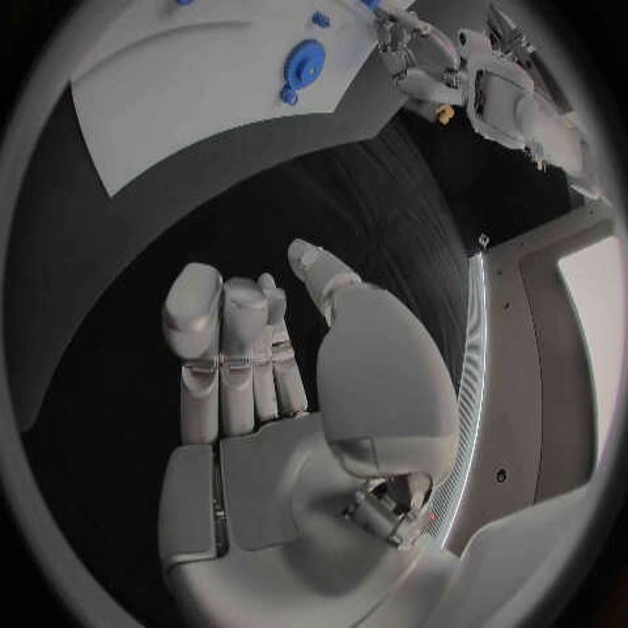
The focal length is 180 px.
* **pixel (174, 174)/pixel (264, 123) closer to camera:** pixel (174, 174)
* **pixel (263, 132) depth estimate:** 0.215 m
* **pixel (220, 158) depth estimate:** 0.197 m
